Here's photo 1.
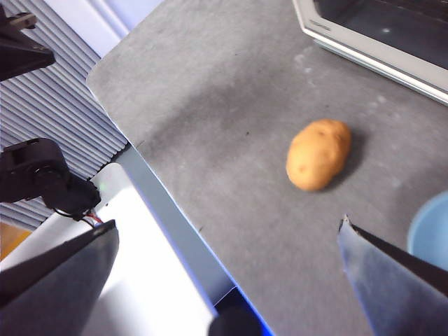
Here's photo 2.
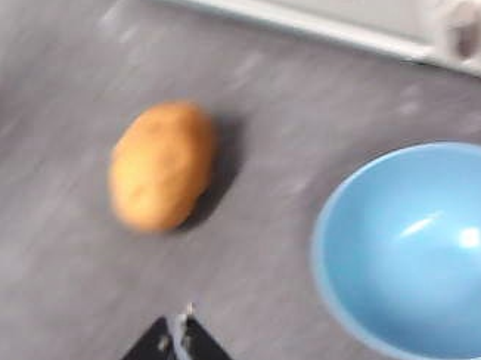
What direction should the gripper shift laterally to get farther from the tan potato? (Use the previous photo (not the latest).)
left

